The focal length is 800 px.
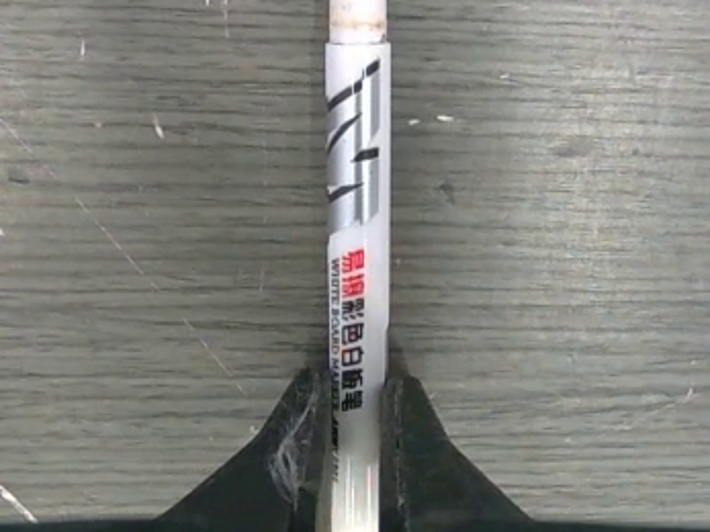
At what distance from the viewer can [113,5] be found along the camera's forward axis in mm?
125

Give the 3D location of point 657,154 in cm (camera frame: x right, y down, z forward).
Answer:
(5.2, -1.9, 13.7)

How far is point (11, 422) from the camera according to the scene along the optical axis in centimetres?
14.9

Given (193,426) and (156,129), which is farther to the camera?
(193,426)

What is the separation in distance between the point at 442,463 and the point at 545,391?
0.201 feet

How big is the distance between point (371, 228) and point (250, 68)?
0.03 metres

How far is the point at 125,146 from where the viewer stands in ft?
0.43

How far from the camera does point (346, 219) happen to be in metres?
0.13

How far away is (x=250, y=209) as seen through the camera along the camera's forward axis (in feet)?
0.45

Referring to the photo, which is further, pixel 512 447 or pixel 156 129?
pixel 512 447

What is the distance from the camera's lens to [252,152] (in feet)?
0.44

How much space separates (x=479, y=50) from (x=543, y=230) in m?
0.03

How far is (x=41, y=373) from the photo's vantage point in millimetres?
146

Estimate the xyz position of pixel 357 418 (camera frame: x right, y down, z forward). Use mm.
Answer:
(0, 26, 138)

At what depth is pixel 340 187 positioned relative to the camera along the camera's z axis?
127mm

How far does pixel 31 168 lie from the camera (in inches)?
5.23

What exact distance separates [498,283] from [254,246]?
0.04m

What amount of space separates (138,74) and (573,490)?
0.11m

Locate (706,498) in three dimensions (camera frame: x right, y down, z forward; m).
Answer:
(0.073, 0.048, 0.163)

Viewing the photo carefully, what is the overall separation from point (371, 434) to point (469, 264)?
0.113 feet

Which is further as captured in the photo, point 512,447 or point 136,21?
point 512,447
